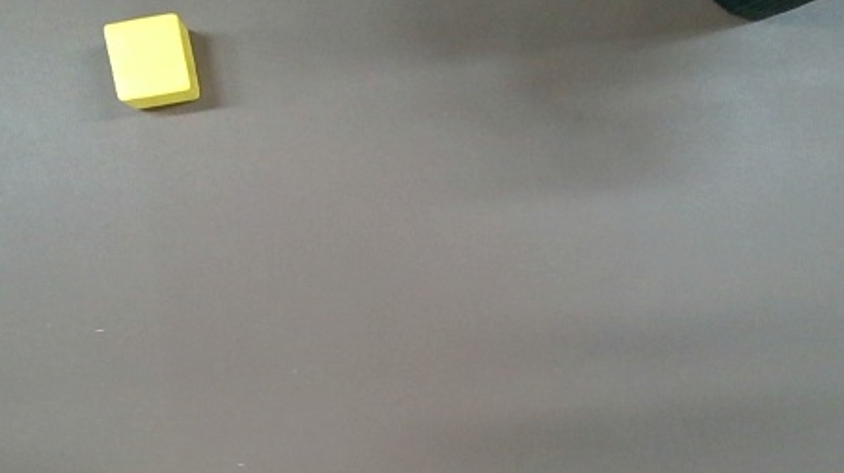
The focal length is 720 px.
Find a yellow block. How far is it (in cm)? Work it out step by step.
Pixel: (151, 54)
Edges: (143, 17), (160, 104)
Size in pixels = sqrt((160 - 143)**2 + (104 - 17)**2) = 89 px
True size ~ 5.5 cm
Distance from the camera = focal length * true size / size in pixels = 720 * 5.5 / 89 = 44.5 cm
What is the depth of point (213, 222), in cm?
54.2
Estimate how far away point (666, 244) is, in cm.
54.2
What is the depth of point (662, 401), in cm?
56.6
